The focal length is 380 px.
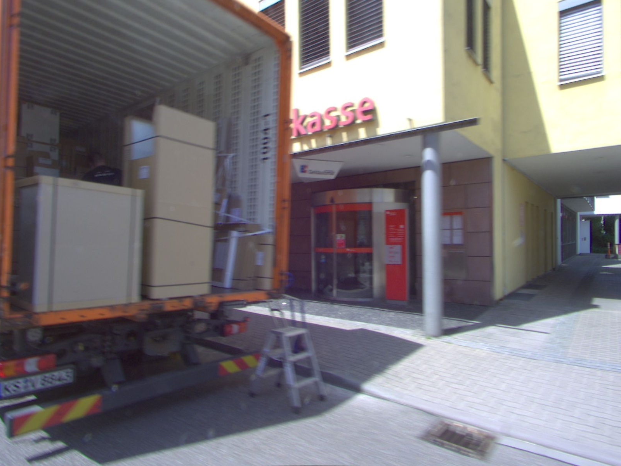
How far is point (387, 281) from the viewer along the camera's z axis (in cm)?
841

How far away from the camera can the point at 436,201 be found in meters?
5.83

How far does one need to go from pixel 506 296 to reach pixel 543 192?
691cm

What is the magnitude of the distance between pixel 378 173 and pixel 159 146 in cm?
708

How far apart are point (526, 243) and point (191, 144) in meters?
10.4

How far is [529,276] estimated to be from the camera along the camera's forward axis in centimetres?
1137

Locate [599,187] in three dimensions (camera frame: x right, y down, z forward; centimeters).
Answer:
(1038, -155, 1374)

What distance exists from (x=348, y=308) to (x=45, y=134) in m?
6.37

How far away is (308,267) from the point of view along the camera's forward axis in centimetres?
1097

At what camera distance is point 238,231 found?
452cm

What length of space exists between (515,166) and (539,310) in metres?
3.55

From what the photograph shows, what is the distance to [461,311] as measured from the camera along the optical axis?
7633mm

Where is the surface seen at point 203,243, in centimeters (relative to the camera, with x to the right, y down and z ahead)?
(-102, 10, 362)

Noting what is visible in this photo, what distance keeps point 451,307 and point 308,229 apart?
178 inches

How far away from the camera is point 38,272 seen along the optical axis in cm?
258

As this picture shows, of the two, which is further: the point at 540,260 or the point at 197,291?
the point at 540,260

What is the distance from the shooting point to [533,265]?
1209 cm

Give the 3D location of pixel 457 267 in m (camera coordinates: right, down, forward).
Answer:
(3.21, 0.72, 8.35)

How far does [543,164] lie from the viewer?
927cm

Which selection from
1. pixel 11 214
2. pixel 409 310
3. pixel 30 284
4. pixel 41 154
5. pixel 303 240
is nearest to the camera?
pixel 11 214

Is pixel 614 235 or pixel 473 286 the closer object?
pixel 473 286

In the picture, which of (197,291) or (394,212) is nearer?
(197,291)

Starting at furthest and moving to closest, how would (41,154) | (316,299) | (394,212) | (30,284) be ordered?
(316,299)
(394,212)
(41,154)
(30,284)
